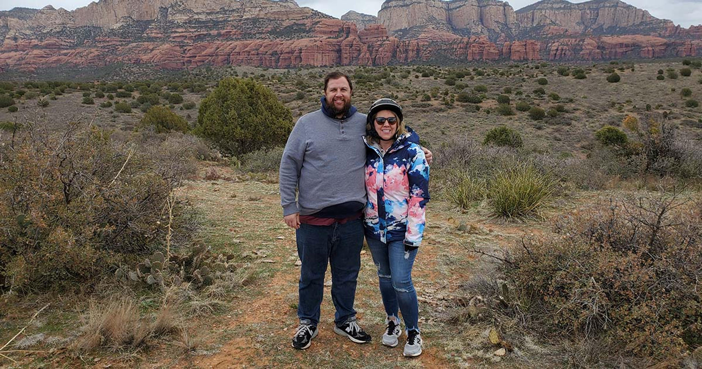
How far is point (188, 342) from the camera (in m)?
2.832
